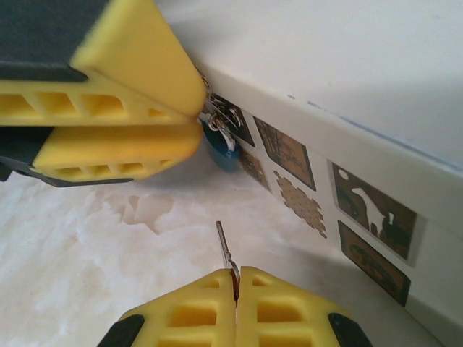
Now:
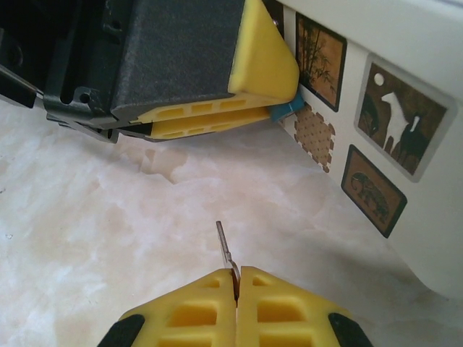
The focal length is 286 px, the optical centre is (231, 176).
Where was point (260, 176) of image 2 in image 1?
[254, 221]
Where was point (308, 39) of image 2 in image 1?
moved
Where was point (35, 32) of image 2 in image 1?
out of view
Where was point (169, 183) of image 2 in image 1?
[153, 234]
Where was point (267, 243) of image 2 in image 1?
hidden
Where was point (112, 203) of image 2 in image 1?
[90, 260]
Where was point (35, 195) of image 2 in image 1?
[9, 254]
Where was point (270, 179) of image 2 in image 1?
[267, 224]
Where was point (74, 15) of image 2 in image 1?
out of view
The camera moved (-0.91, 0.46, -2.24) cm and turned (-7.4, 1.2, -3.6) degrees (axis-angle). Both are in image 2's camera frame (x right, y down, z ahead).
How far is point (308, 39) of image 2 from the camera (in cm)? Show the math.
In image 1: it moved, so can't triangulate
Depth ≈ 9.7 cm
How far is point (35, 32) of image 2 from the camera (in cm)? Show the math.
In image 1: out of view, so can't triangulate
Depth ≈ 8.2 cm
